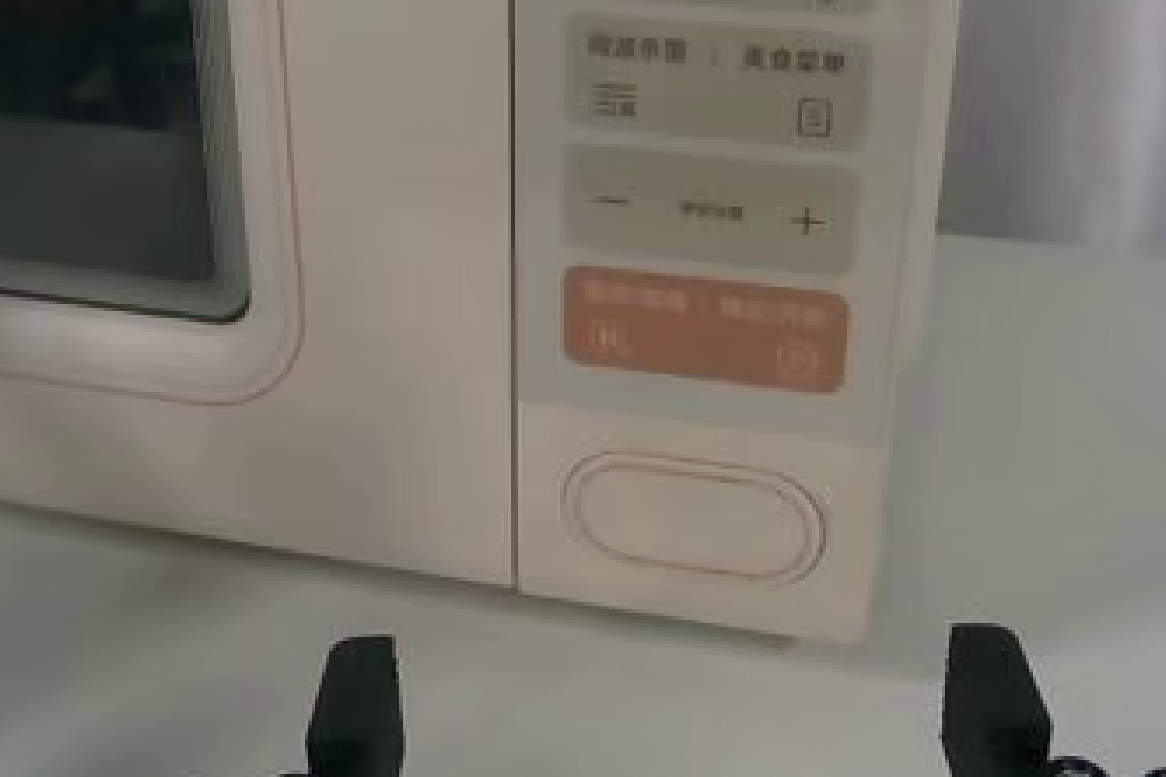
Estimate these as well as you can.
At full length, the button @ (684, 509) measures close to 5.7 centimetres.
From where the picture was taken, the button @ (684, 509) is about 30.1 centimetres away.
